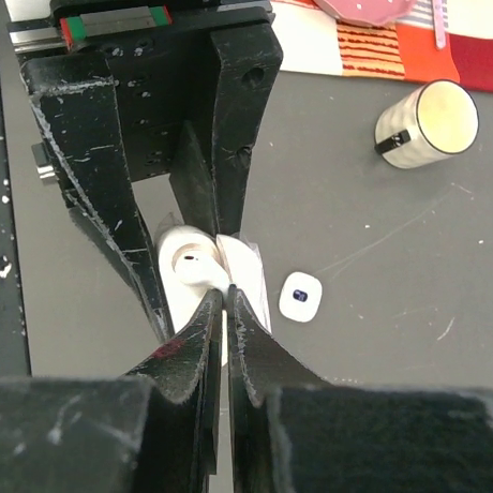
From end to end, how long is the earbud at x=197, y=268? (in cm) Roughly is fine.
around 2 centimeters
